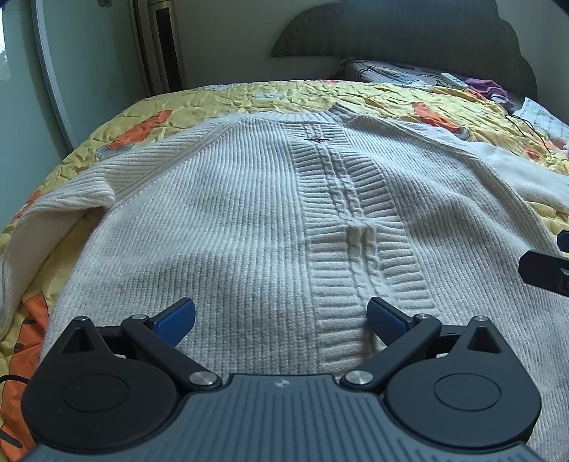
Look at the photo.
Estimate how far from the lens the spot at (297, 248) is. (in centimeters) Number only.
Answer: 20.3
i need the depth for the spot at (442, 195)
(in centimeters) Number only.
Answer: 22.1
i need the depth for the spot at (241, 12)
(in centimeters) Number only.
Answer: 104.2
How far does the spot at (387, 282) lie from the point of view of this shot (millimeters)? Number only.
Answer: 179
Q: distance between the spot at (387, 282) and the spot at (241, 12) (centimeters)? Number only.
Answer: 153.7
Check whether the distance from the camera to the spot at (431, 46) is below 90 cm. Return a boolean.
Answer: false
